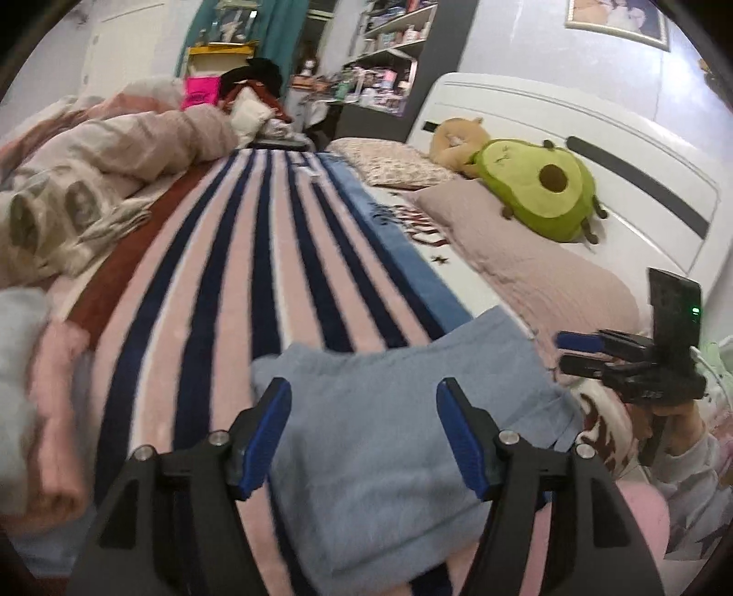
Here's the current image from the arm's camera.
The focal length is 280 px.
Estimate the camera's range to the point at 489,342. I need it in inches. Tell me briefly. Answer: The estimated depth of the point at 489,342 from the camera is 9.5 in.
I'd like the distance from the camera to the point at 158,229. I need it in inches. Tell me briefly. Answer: From the viewpoint of this photo, the point at 158,229 is 14.7 in away.
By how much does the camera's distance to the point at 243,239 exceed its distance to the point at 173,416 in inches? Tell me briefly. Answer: The point at 243,239 sits deeper in the scene than the point at 173,416, by 9.4 in.
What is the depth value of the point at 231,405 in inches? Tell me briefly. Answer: From where the picture was taken, the point at 231,405 is about 7.8 in away.
